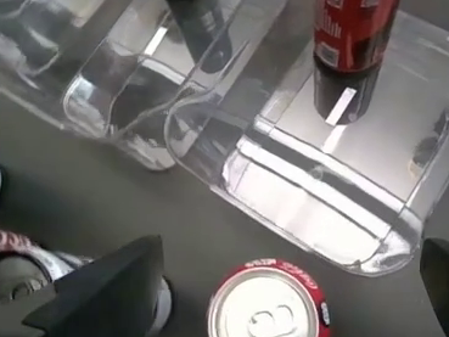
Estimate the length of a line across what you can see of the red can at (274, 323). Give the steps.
Physical size ~ 6.0 cm
Opposite edges: (208, 323), (329, 323)
Size in pixels = 329 - 208 = 121 px
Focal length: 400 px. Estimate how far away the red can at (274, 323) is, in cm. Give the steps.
Distance from the camera = focal length * physical size / size in pixels = 400 * 6.0 / 121 = 19.8 cm
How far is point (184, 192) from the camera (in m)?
0.352
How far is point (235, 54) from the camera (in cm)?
38.6
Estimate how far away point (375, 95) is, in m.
0.355
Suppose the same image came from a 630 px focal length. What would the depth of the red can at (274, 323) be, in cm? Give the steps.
Distance from the camera = focal length * physical size / size in pixels = 630 * 6.0 / 121 = 31.2 cm
